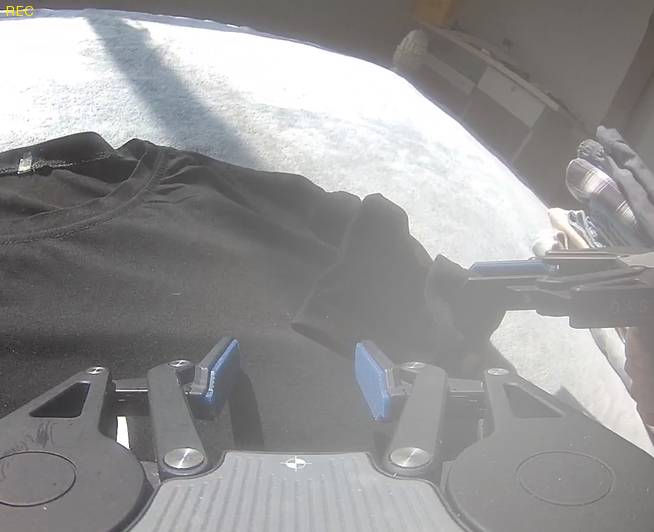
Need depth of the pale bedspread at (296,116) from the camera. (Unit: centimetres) 41.0
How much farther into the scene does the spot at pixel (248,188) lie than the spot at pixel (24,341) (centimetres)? 14.3
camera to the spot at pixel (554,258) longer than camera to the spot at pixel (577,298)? yes
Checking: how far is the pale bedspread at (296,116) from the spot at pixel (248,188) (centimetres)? 18.1
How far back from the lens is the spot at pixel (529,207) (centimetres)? 57.0
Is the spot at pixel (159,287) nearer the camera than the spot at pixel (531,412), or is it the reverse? spot at pixel (531,412)
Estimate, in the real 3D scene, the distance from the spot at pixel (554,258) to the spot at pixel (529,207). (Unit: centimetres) 41.0
